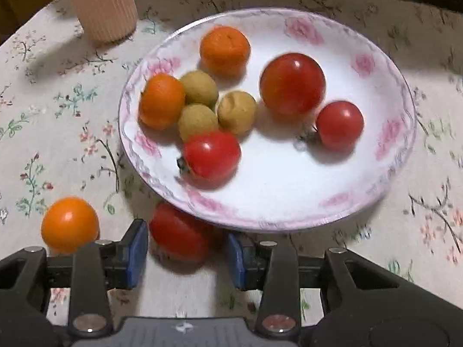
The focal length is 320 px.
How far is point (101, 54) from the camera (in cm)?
29.3
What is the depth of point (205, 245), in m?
0.151
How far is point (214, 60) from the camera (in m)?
0.214
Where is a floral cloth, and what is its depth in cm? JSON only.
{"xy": [26, 135], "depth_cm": 24.5}
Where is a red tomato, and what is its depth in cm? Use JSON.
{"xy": [292, 82], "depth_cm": 17.3}
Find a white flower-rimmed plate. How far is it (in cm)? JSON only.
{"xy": [284, 185], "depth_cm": 17.2}
